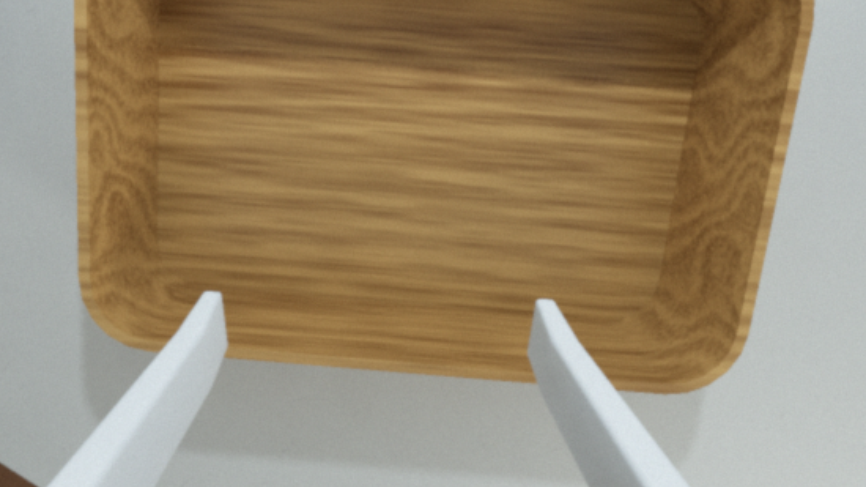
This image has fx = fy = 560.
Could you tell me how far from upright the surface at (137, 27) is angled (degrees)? 0
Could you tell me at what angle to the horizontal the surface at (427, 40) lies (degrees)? 0
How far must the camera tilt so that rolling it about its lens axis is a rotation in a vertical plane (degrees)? 75
